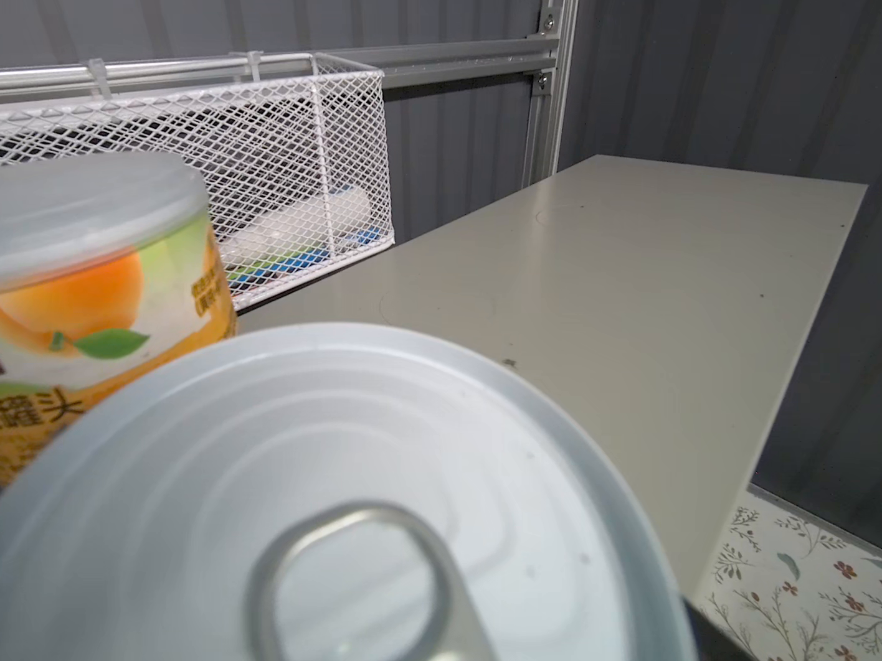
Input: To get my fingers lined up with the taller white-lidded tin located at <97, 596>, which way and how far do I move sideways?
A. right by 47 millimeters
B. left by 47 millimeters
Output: B
